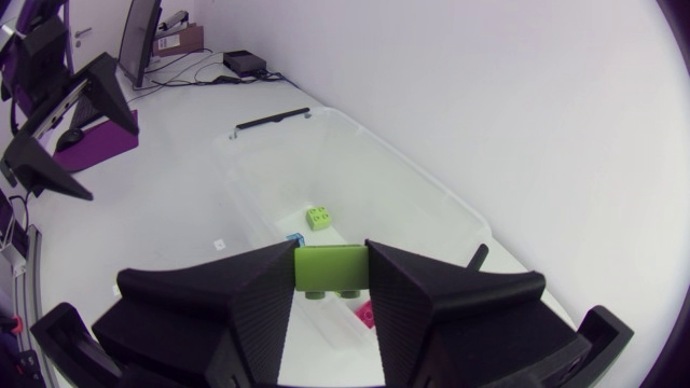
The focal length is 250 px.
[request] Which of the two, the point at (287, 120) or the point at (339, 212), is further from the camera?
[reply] The point at (339, 212)
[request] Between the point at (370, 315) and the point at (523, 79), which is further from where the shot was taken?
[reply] The point at (523, 79)
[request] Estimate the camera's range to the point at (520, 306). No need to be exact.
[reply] Around 36 millimeters
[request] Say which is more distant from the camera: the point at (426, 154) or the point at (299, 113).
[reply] The point at (426, 154)
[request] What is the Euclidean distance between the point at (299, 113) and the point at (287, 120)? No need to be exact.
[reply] Around 20 millimeters
